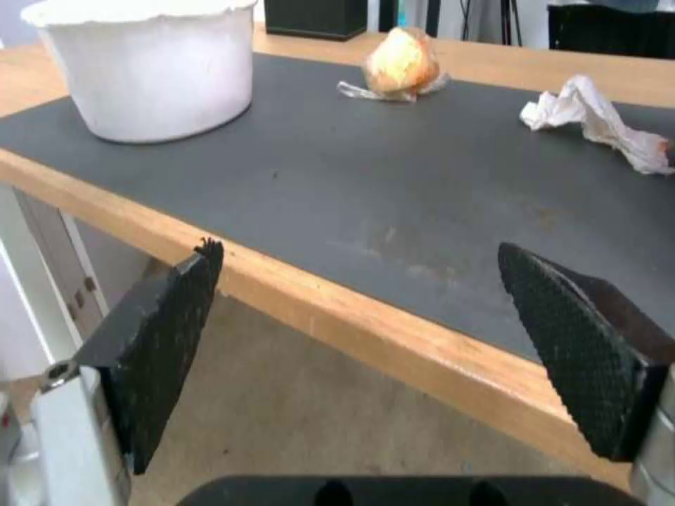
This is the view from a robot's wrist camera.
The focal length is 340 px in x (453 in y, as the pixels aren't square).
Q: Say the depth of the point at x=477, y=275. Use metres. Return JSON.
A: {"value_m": 0.215}
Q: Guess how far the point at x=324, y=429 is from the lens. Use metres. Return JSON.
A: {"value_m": 0.980}
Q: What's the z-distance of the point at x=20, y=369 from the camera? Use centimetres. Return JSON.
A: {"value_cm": 100.8}
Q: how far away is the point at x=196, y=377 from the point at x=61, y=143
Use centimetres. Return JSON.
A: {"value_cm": 84.1}
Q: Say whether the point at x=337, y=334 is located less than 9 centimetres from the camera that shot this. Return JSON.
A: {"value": false}
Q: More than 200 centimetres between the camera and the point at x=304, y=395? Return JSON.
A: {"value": false}
